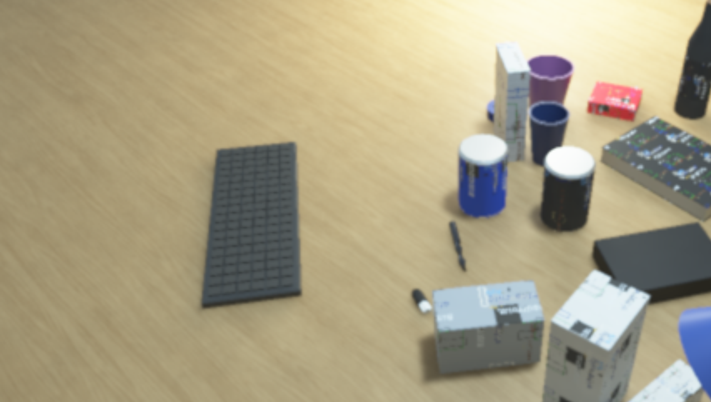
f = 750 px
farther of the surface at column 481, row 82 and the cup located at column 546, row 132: The surface at column 481, row 82
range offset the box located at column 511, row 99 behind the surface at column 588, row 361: 16.9 inches
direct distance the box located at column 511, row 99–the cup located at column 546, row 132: 3.1 inches
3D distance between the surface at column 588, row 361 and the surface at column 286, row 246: 20.1 inches
